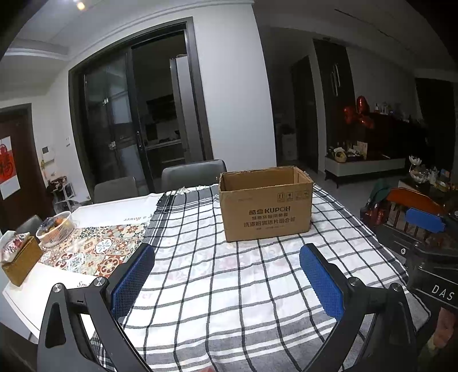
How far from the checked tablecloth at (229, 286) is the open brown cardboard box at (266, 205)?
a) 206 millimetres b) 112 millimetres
a
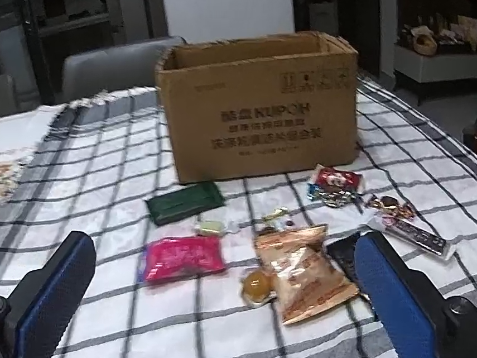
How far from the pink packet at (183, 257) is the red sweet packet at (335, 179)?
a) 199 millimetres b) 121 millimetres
a
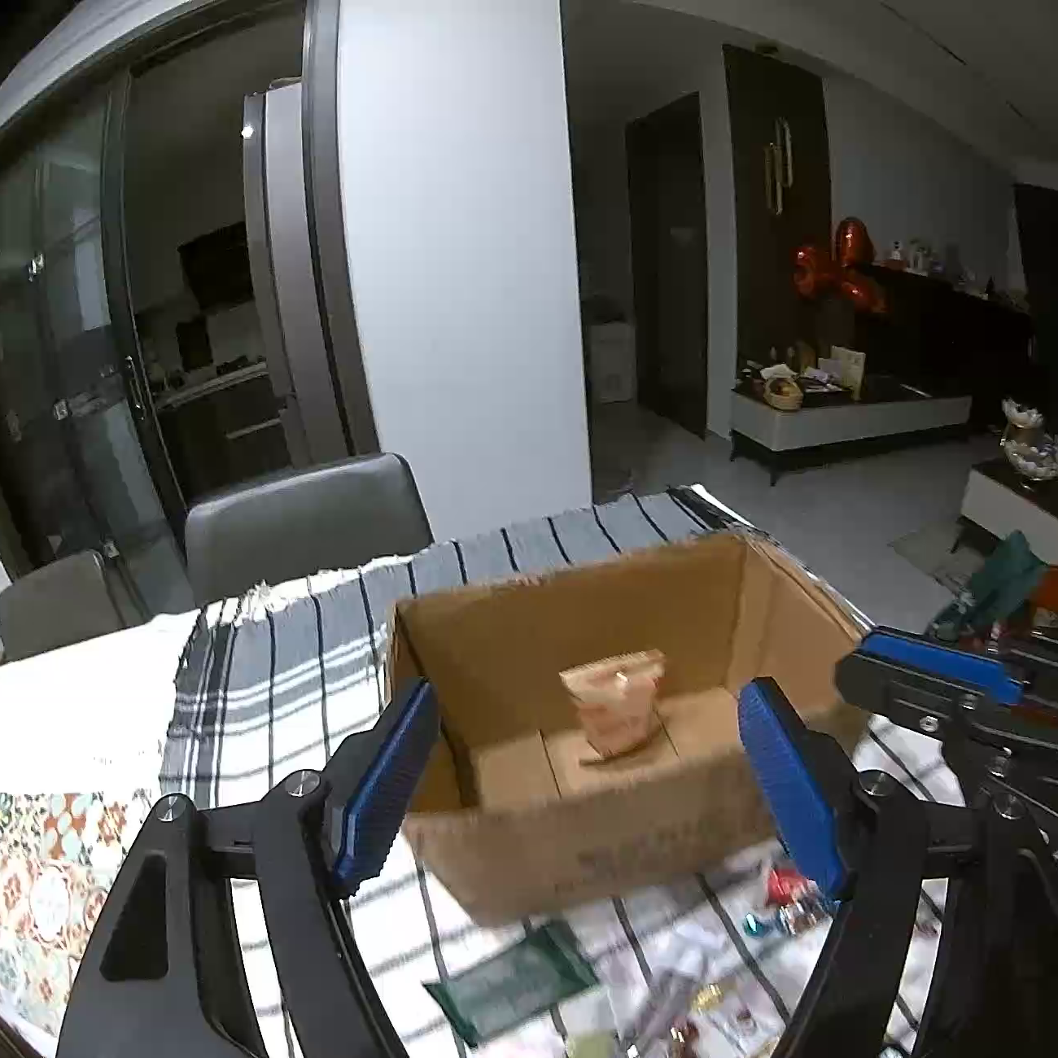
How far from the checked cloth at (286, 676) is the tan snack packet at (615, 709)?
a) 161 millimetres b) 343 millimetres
b
